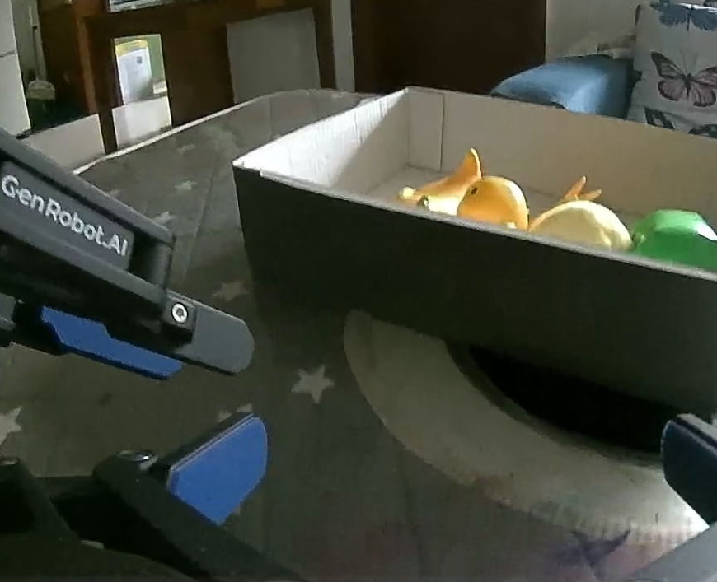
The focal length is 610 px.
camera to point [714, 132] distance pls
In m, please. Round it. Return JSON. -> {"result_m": 1.40}
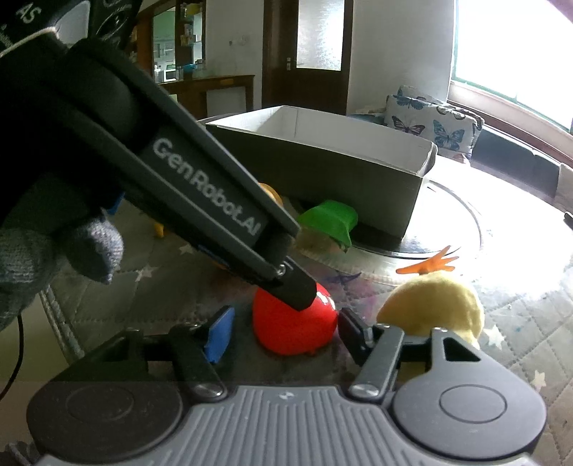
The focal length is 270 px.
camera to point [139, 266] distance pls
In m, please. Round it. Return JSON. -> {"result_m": 0.22}
